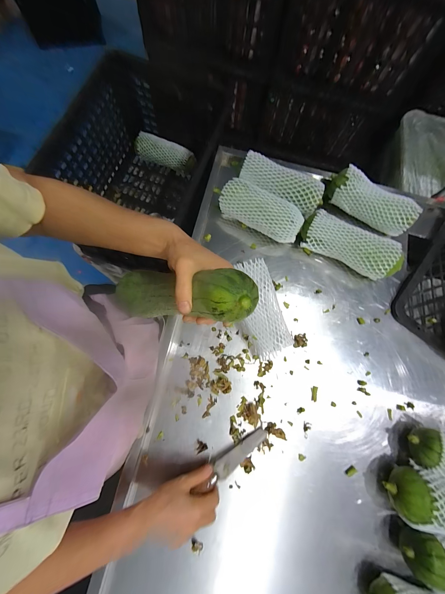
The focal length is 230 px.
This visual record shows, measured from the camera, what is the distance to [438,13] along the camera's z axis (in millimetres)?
607

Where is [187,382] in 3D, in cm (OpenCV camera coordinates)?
(-6.8, 16.5, 45.0)

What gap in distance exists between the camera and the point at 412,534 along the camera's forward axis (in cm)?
37.3

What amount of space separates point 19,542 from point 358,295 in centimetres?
60.1

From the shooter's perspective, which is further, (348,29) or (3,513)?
(348,29)

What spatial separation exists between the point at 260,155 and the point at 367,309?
0.407m

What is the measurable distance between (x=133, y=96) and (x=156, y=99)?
0.067m

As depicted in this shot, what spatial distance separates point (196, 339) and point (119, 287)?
190 millimetres

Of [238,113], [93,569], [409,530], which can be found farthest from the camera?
[238,113]

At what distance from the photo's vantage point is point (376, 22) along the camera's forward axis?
651 millimetres

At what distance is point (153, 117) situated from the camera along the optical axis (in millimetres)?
716

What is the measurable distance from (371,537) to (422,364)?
0.332 meters

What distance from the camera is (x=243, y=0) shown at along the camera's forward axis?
689mm

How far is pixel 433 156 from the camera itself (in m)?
1.085

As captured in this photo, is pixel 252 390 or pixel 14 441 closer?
pixel 14 441

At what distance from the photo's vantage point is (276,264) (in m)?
0.518

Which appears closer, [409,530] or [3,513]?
[3,513]

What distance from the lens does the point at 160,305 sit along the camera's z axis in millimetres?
302

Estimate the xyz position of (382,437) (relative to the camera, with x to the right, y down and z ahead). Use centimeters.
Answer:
(30.7, 26.8, 44.4)

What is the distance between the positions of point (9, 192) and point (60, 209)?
0.207ft

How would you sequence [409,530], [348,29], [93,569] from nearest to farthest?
[93,569]
[409,530]
[348,29]

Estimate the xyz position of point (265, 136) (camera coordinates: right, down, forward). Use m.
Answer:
(0.201, -0.747, 1.078)

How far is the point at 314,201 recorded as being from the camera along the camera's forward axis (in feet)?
1.623
